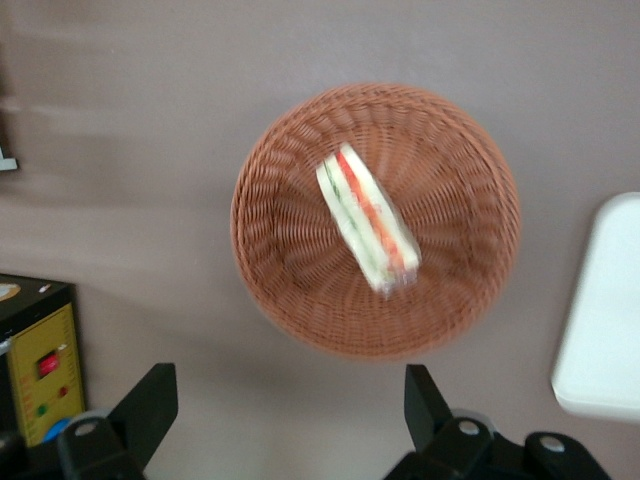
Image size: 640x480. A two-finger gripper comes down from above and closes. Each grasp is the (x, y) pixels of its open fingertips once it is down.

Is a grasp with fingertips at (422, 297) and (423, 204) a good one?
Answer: No

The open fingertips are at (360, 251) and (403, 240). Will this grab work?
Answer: No

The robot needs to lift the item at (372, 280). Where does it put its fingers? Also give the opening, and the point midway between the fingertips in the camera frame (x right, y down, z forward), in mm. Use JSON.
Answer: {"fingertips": [[350, 270], [412, 218]], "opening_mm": 74, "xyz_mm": [52, 0, 352]}

